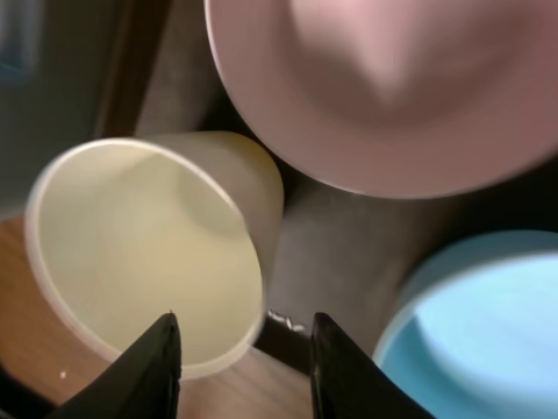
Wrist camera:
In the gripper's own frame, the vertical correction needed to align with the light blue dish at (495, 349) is 62 mm down.
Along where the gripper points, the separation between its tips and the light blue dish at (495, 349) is 60 mm.
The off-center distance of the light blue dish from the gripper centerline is 119 mm right.
